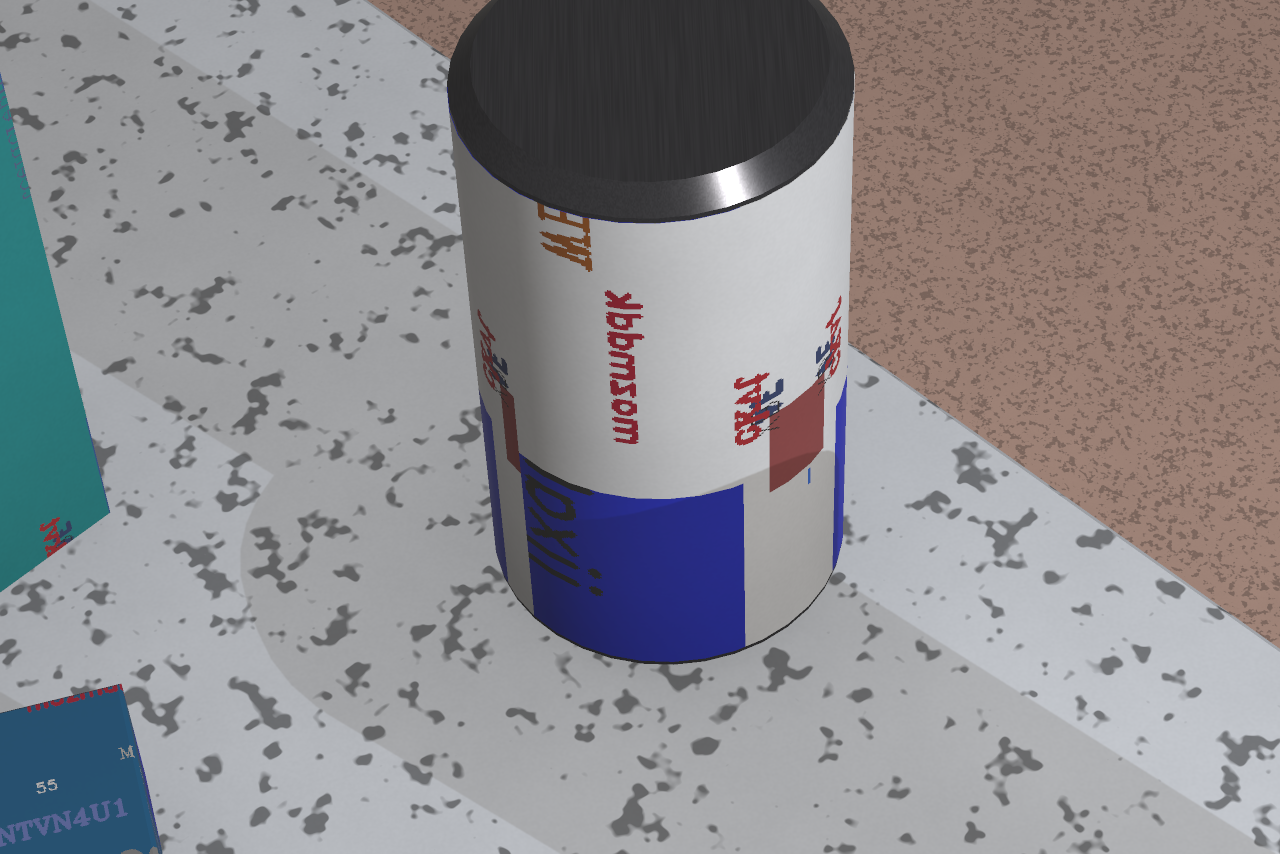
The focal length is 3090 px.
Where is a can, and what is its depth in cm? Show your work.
Location: (659, 310)
Endpoints: (473, 332), (847, 332)
Apparent size = 847 - 473 = 374 px
Real size ~ 6.4 cm
Distance = focal length * real size / apparent size = 3090 * 6.4 / 374 = 52.9 cm
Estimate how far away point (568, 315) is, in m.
0.499
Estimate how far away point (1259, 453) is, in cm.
139.2
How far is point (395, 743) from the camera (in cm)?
55.9
